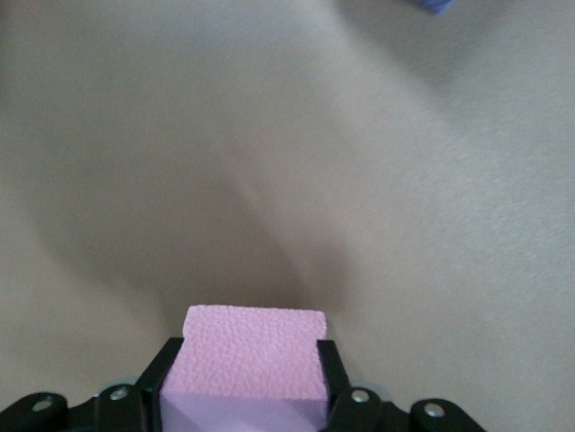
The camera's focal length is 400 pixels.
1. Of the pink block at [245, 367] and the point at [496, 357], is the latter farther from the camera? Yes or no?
yes
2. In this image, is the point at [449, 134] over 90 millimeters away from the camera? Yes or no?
yes
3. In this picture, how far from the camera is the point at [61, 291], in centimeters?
20.6
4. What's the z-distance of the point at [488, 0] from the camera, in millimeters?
151
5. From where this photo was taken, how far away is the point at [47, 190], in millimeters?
195
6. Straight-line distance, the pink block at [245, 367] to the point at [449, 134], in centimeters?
11.9
